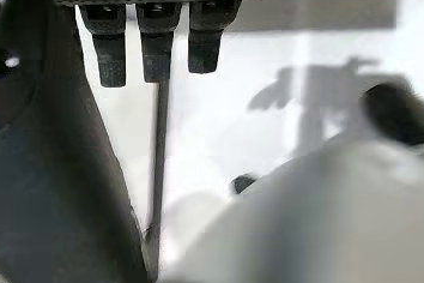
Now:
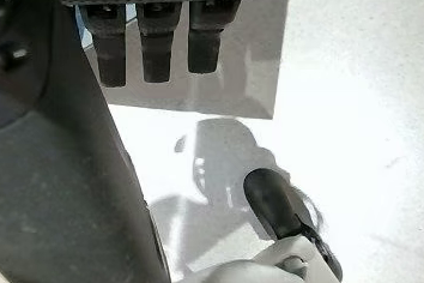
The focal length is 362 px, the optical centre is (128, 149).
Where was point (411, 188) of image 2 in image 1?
out of view
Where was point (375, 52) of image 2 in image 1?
out of view
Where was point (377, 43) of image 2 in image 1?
out of view
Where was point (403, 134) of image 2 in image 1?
out of view
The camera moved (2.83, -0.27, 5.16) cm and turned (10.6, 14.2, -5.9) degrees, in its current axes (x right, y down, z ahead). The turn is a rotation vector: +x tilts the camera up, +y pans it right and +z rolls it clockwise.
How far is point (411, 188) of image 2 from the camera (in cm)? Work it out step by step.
Same point in image 1: out of view, so can't triangulate
Depth by eye ≈ 55.0 cm
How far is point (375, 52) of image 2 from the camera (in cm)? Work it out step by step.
Same point in image 1: out of view, so can't triangulate
Depth by eye ≈ 57.4 cm
